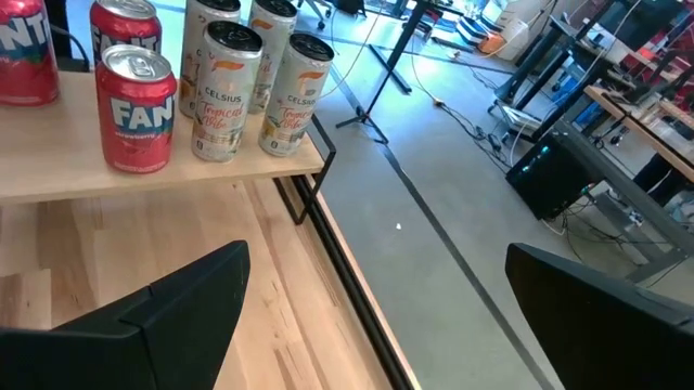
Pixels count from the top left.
Prompt: Seen from the camera, in which direction would pushing the red can seen at (126, 25) sideways never bring it nearer to the dark-topped can seen at (232, 44): left or right?
Response: left

Prompt: A point further along the ray from the dark-topped can seen at (232, 44) past the red can seen at (126, 25) lies on which side of the red can seen at (126, 25), right or left?
Response: left

Prompt: Which side edge of the image is the shelf board seen at (54, 168) close to, left or right?
Response: left

